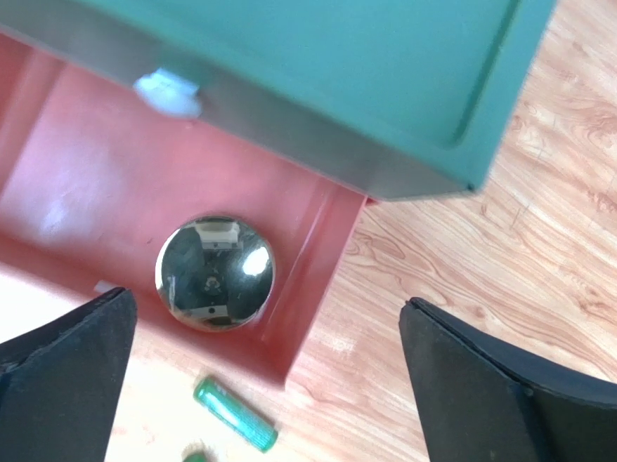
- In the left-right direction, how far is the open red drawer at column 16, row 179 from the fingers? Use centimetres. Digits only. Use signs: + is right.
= -13.5
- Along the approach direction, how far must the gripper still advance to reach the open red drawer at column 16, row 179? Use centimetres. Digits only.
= 10.0
